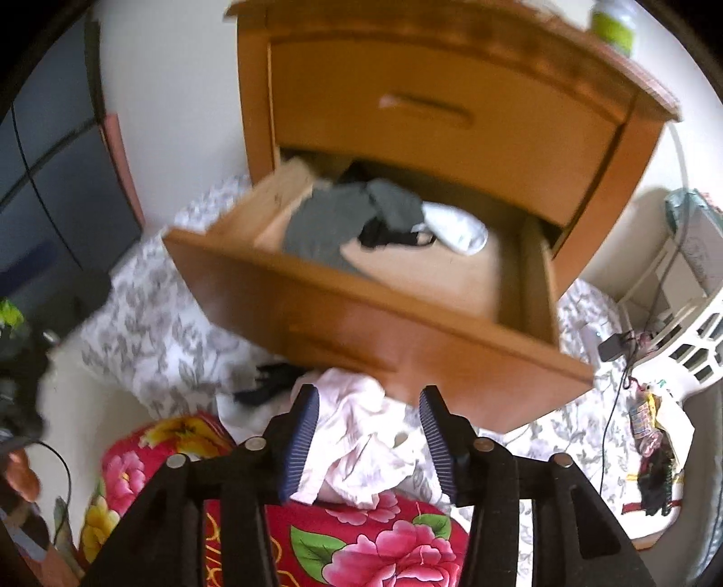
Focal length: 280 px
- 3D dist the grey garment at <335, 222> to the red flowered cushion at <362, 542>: 31.8 cm.
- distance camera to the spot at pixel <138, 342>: 40.8 cm.
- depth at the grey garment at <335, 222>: 29.8 cm.
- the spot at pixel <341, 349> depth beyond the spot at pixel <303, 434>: 13.6 cm.
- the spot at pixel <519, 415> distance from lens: 21.0 cm.
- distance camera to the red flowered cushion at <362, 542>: 17.1 cm.
